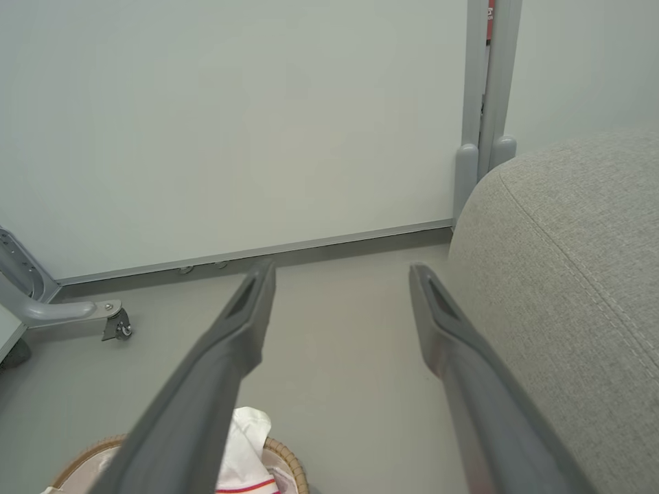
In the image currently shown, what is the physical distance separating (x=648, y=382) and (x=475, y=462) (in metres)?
0.18

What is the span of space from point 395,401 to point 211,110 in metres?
0.58

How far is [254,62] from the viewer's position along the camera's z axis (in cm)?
55.7

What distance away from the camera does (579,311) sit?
216 mm

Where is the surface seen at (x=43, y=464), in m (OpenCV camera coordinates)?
(-0.499, 0.378, 0.529)

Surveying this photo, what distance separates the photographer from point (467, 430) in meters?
0.06

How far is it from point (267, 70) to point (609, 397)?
0.60 m

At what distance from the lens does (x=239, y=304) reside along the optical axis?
92 millimetres

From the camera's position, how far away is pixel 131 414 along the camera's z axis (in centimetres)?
58.0

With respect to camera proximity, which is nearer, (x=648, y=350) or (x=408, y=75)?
(x=648, y=350)

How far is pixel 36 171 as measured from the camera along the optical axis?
2.151 ft

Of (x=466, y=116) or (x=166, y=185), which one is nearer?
(x=466, y=116)

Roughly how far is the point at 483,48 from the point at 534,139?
7.83 inches

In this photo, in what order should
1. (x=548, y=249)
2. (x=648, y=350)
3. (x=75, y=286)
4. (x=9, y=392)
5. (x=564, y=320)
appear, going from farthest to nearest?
1. (x=75, y=286)
2. (x=9, y=392)
3. (x=548, y=249)
4. (x=564, y=320)
5. (x=648, y=350)

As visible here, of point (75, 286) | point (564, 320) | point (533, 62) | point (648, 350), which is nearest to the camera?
point (648, 350)

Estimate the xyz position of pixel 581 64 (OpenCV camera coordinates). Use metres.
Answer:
(0.419, -0.306, 0.557)

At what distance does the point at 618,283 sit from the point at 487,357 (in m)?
0.20

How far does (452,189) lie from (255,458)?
1.938ft

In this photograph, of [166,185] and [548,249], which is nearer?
[548,249]

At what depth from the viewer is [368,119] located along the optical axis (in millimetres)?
609

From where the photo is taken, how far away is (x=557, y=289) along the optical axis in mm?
237

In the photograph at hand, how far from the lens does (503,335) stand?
0.28 meters

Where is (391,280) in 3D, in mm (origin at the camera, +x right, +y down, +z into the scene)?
(138, 73, 740)
